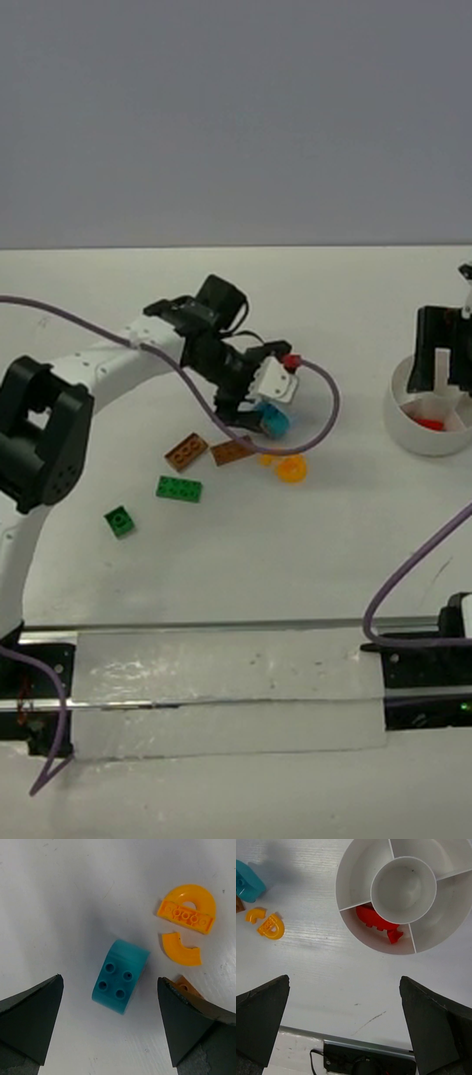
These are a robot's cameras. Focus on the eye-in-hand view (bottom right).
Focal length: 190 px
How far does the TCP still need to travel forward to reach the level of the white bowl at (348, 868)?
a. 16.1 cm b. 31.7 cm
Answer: a
